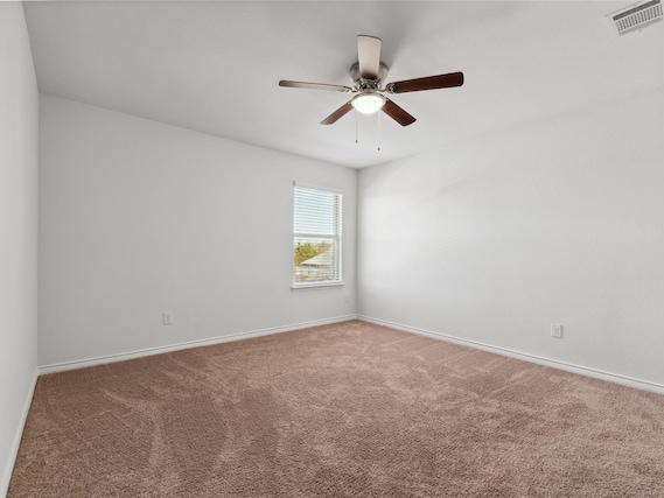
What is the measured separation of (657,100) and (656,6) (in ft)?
3.98

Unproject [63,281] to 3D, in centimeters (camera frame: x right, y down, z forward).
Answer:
(-237, 29, 306)

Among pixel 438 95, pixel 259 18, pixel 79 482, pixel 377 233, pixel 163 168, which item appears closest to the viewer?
pixel 79 482

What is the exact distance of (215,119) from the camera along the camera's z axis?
3.47 meters

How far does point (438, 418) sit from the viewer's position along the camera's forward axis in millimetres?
2251

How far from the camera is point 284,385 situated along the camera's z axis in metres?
2.77

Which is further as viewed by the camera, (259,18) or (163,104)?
(163,104)

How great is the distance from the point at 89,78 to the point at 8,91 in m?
1.18

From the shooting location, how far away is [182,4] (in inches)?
74.8

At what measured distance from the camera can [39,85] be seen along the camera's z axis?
283cm

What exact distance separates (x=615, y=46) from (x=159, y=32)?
9.46 feet

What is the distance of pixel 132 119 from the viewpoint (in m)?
3.42

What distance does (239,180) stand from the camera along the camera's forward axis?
415cm

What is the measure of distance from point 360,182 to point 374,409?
3.71 metres

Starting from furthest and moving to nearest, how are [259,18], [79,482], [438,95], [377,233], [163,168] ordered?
[377,233] > [163,168] > [438,95] > [259,18] > [79,482]

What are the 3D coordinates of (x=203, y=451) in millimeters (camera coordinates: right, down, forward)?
(-692, 1097, 1858)

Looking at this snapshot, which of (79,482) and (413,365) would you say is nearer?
(79,482)

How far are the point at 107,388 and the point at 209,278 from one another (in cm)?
150

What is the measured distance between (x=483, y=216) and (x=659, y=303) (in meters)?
1.66

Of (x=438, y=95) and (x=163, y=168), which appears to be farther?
(x=163, y=168)

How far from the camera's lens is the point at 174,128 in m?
3.67

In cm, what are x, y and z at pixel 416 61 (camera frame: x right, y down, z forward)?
(59, -131, 238)

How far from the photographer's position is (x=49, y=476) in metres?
1.67
